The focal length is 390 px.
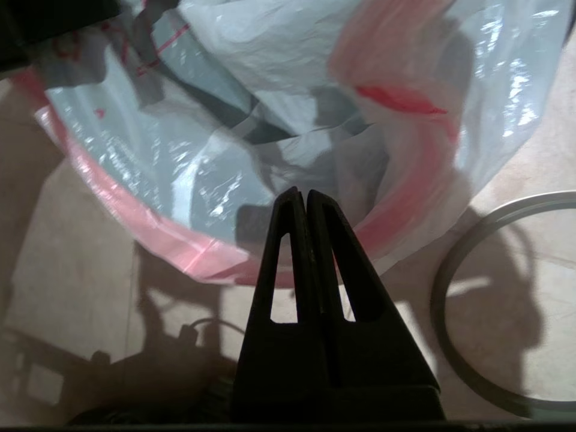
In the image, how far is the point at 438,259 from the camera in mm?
436

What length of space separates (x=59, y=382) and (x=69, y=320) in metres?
0.130

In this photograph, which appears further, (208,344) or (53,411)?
(53,411)

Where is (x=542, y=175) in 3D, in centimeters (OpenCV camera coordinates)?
(25.2, -4.0, 38.9)

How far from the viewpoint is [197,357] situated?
0.553 meters

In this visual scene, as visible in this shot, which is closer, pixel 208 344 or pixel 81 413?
pixel 208 344

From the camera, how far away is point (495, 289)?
0.427 meters

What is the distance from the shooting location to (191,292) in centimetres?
53.1

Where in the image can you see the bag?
[225, 149]

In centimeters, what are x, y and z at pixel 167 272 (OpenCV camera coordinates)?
(-17.0, 7.9, 53.6)

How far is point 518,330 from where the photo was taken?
16.97 inches

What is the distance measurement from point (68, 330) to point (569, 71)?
736 mm

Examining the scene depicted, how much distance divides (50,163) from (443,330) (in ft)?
1.870

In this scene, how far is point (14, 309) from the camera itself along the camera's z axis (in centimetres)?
63.0

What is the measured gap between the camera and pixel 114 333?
58.5cm

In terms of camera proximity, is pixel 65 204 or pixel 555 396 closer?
pixel 555 396

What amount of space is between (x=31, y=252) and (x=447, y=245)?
1.981ft

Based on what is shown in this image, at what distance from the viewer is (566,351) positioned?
425mm
